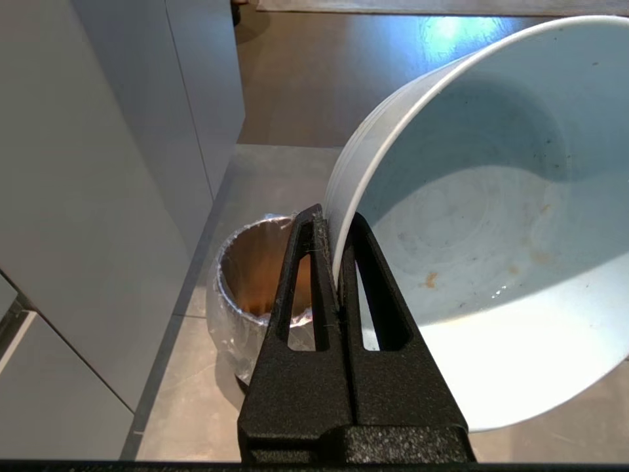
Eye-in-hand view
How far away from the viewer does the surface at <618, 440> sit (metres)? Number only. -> 0.718
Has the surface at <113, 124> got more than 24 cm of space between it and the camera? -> Yes.
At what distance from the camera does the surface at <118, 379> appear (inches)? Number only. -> 22.9
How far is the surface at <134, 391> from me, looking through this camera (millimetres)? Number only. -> 635
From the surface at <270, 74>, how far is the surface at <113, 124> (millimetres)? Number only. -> 1065
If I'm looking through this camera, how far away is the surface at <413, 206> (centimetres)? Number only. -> 19.2
